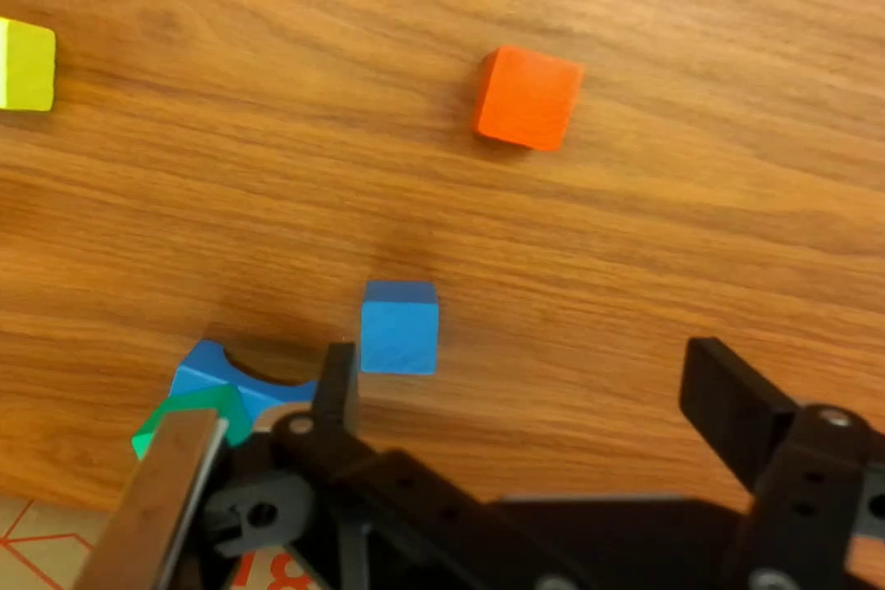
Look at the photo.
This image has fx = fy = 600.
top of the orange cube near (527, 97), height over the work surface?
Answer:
1.2 inches.
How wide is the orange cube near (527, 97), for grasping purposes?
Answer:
1.2 inches.
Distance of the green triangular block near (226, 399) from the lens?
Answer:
9.0 inches.
